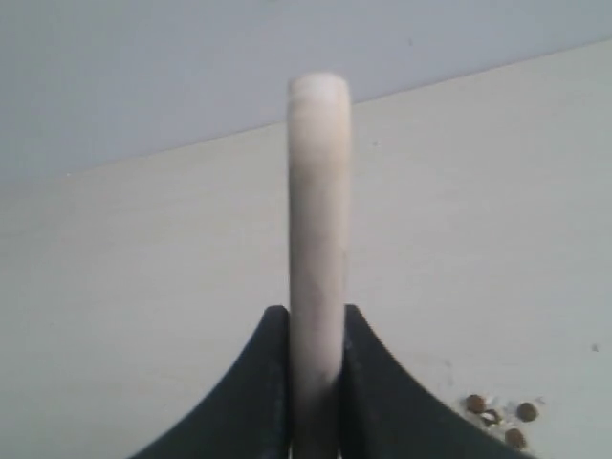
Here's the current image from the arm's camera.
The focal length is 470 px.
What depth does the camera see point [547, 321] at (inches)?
About 9.3 in
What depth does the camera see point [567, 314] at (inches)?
About 9.3 in
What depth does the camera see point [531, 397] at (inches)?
About 8.5 in
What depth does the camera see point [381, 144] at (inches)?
About 15.3 in
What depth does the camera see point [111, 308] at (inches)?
About 14.1 in
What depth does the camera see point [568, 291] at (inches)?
About 9.6 in
